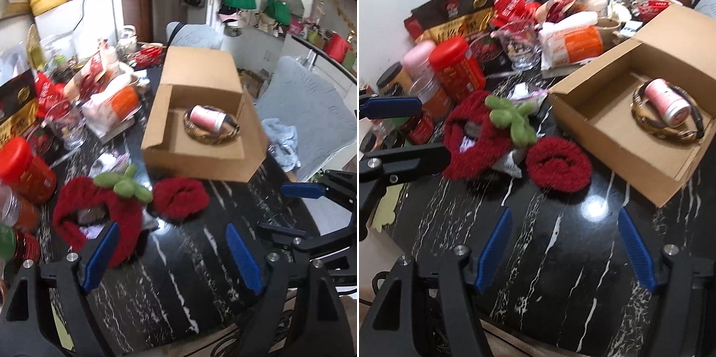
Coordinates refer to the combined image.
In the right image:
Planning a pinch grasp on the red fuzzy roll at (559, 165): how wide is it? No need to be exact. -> In reality, the red fuzzy roll at (559, 165) is 10 centimeters wide.
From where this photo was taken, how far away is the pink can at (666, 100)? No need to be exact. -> The distance from the camera to the pink can at (666, 100) is 31 centimeters.
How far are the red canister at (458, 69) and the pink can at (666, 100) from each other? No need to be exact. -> distance from the red canister at (458, 69) to the pink can at (666, 100) is roughly 43 centimeters
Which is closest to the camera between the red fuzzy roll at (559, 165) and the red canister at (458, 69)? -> Of the red fuzzy roll at (559, 165) and the red canister at (458, 69), the lower depth value goes to the red fuzzy roll.
